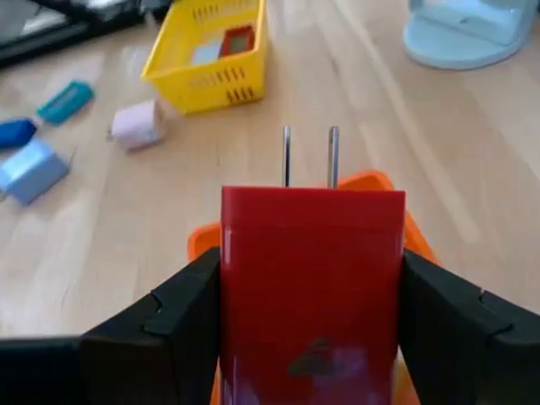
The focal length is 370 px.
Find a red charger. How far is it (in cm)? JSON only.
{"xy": [313, 237], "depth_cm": 8.3}
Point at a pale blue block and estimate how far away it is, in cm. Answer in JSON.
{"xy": [25, 176], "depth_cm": 33.8}
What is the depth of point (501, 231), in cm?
21.6
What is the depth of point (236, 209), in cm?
8.3
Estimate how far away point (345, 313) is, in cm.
8.4
